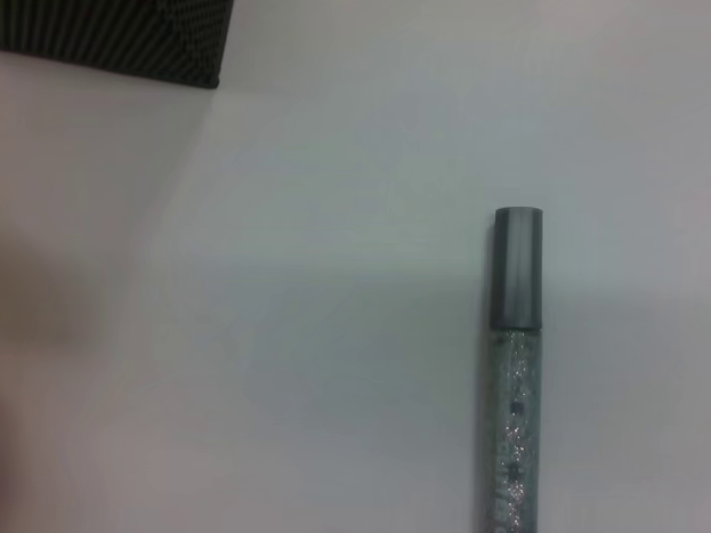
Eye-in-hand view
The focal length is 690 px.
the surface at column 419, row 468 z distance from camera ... 7.8 inches.
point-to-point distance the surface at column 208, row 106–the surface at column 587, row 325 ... 5.0 inches.
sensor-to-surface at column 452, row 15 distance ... 8.1 inches.
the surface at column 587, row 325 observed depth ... 7.8 inches.
